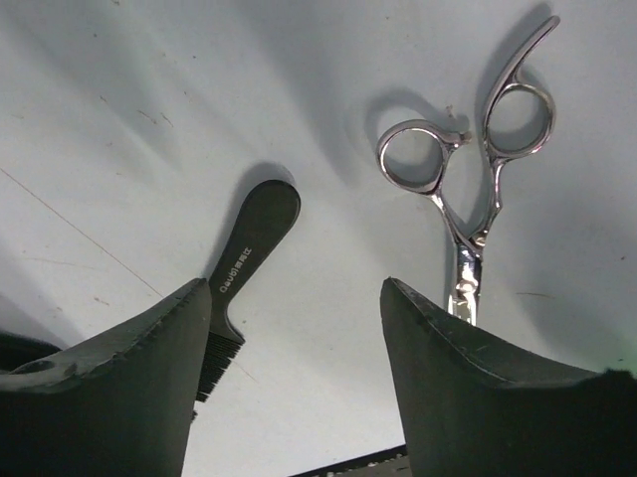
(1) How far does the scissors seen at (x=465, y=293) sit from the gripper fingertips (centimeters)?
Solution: ~7.7cm
